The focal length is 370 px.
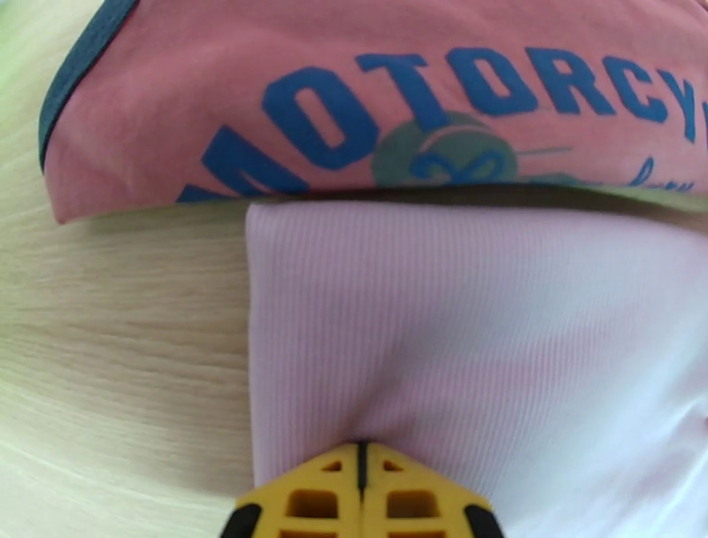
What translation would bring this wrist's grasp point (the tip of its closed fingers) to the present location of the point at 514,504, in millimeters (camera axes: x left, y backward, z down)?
(-46, -1, 23)

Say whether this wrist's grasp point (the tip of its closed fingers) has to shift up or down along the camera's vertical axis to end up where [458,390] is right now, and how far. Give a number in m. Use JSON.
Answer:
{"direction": "up", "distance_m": 0.020}

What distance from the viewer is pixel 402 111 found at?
0.248 ft

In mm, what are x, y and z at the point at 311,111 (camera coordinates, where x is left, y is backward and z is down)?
(11, -75, -36)

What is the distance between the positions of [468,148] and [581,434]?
9.0 cm

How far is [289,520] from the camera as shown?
0.057m

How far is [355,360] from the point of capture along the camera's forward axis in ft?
0.280

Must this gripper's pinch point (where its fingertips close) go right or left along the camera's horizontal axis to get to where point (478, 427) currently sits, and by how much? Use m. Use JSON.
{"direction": "right", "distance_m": 0.028}

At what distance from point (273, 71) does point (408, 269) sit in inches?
2.19

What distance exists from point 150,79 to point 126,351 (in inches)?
3.08

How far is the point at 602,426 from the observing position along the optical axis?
0.092 meters

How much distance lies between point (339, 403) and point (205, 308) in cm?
4.4

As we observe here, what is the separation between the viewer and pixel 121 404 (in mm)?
94

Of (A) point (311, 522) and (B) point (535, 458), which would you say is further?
(B) point (535, 458)

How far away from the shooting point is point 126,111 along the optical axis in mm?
71

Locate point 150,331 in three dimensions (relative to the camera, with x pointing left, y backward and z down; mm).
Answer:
(62, -95, 16)

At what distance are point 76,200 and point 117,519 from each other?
0.117m

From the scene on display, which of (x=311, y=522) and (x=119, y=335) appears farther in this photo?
(x=119, y=335)

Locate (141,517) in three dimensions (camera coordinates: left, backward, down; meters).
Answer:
(0.080, -0.092, 0.087)

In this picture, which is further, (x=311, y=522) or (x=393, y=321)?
(x=393, y=321)

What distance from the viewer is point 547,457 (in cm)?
9.0

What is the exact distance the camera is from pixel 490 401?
0.089 m

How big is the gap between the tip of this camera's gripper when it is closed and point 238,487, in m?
0.042

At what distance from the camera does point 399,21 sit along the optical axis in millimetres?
78

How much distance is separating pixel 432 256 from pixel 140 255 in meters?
0.083
